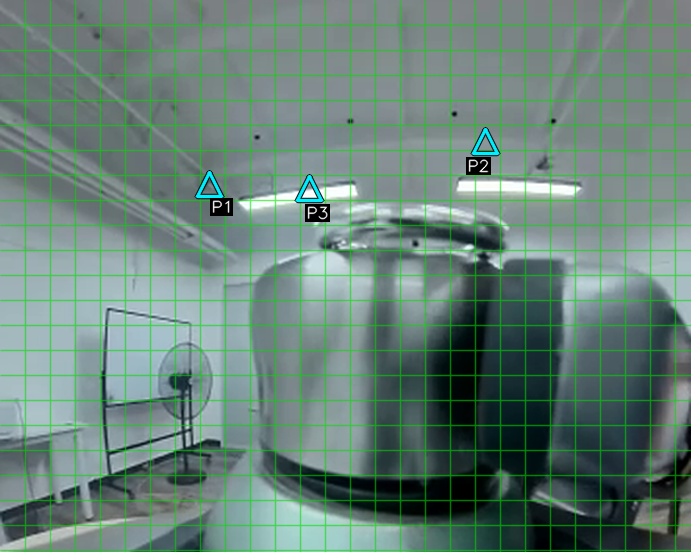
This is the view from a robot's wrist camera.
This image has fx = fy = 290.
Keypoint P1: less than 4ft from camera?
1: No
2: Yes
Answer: 1: No
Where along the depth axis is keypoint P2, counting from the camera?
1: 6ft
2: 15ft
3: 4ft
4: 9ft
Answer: 4: 9ft
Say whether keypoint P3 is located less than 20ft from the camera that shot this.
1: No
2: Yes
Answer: 2: Yes
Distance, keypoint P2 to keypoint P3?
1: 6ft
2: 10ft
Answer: 1: 6ft
